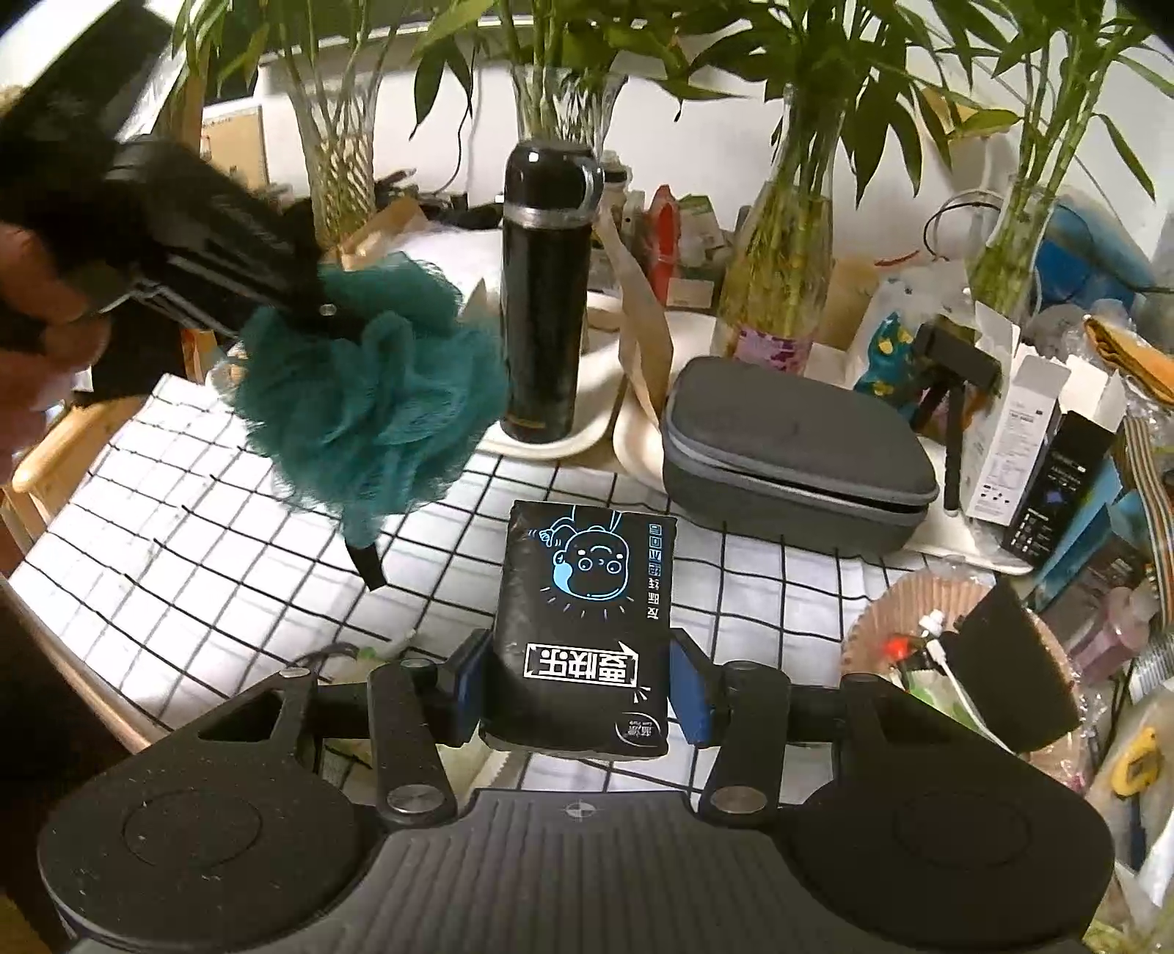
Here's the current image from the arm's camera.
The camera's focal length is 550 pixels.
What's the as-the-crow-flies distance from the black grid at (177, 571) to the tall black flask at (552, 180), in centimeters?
38.6 cm
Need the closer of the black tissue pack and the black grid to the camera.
the black tissue pack
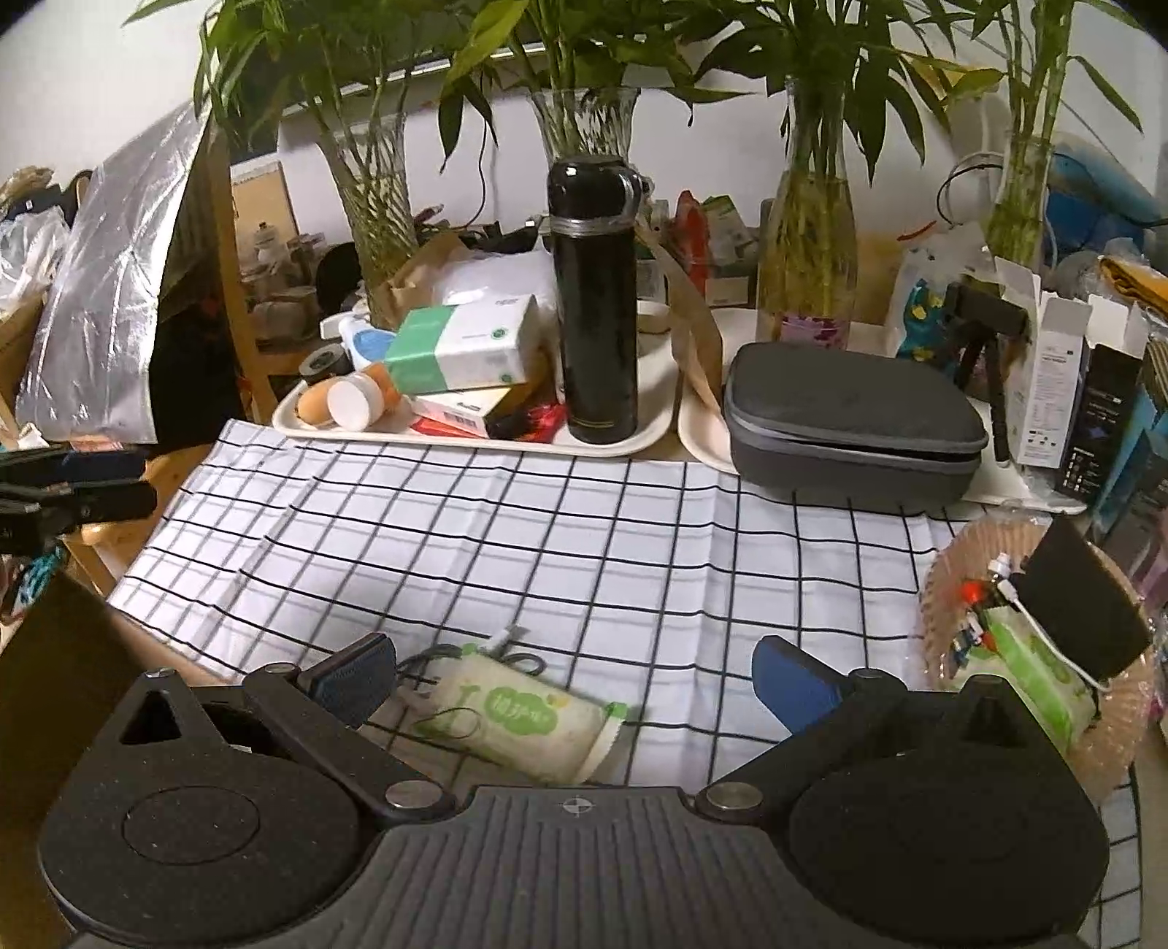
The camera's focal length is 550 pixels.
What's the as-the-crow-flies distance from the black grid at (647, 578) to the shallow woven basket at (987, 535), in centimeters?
27.2 cm
